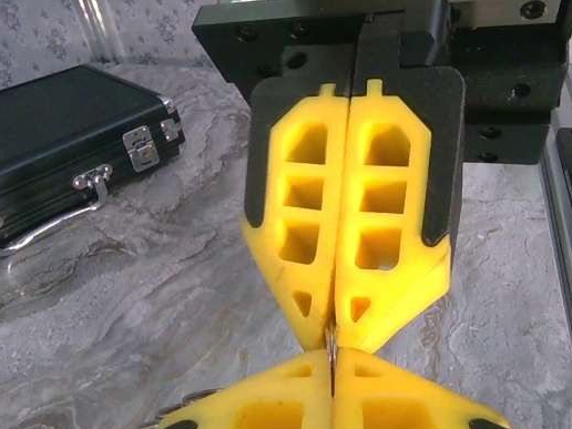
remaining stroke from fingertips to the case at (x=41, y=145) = 0.286 metres.
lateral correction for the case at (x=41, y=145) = Left.
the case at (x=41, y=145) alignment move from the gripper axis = Left by 0.246 metres, then down by 0.036 metres.
